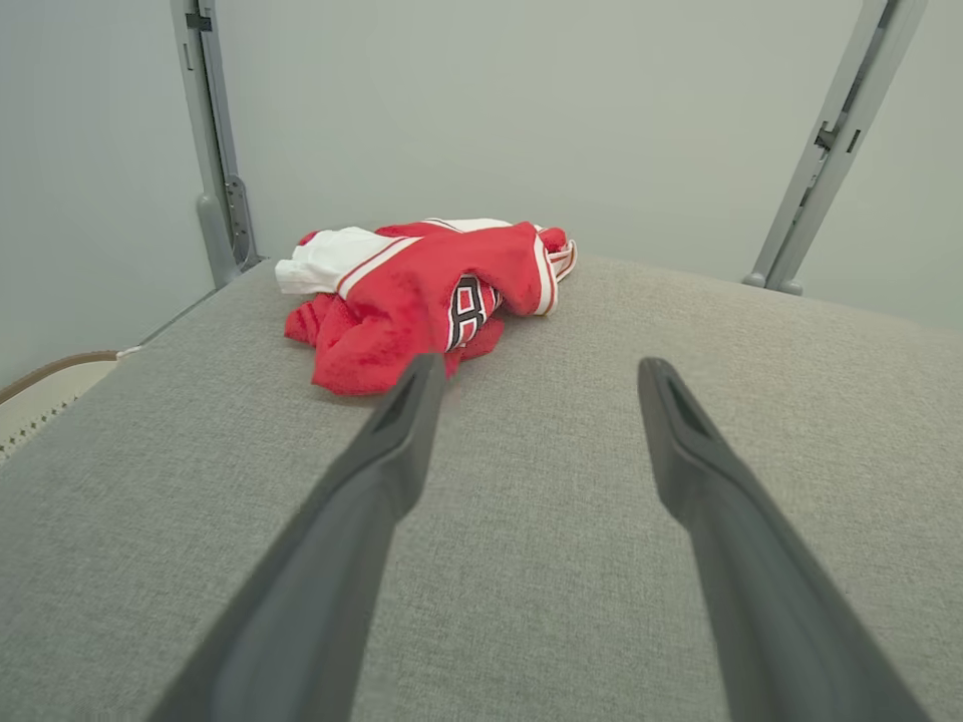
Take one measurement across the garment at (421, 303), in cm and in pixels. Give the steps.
Real size ~ 18.5 cm
Edge pixels: (286, 318), (556, 289)
Size in the image = sqrt((556 - 286)**2 + (318 - 289)**2) = 272 px
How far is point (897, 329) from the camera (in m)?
0.466
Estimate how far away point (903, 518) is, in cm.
26.4
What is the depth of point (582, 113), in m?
0.765
